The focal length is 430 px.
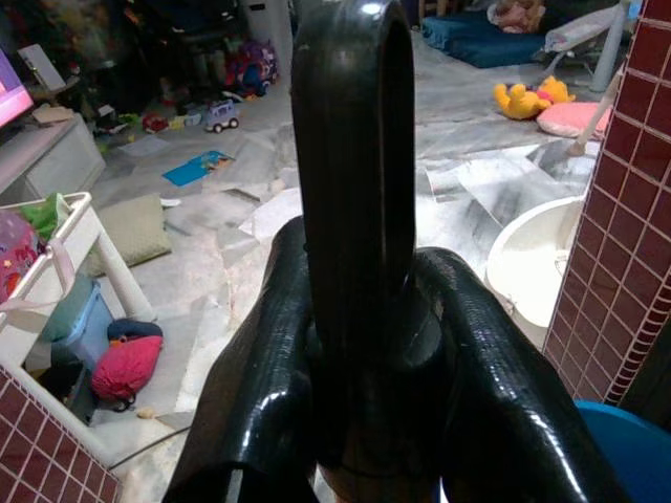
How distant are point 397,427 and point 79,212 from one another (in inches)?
42.83

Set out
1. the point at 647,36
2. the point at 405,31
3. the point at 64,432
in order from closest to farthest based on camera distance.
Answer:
1. the point at 405,31
2. the point at 647,36
3. the point at 64,432

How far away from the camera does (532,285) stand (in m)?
1.033

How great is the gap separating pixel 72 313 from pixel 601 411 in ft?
3.553

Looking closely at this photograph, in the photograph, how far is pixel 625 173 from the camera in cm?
51.1

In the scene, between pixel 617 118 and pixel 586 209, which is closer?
pixel 617 118

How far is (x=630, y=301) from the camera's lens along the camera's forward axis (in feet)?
1.779

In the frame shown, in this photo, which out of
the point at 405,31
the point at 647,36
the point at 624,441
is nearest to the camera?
the point at 405,31

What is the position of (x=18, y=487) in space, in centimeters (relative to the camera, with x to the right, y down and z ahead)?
(-45.7, 34.7, 61.3)

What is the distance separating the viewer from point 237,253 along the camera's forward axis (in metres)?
1.428

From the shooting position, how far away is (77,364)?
3.238 feet

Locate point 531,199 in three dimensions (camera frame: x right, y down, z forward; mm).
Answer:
(649, -160, 1409)

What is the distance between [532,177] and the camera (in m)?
1.518

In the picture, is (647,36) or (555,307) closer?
(647,36)

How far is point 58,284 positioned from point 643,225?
0.993 m

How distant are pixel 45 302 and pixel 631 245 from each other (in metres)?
0.968

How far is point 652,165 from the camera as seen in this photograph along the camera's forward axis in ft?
1.539

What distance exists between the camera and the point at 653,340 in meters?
0.534

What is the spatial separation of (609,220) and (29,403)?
0.891 metres

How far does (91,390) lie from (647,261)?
1122 millimetres

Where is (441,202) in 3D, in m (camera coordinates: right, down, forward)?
(0.367, -0.157, 1.479)

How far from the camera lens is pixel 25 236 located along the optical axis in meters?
0.812

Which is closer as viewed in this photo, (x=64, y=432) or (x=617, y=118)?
(x=617, y=118)
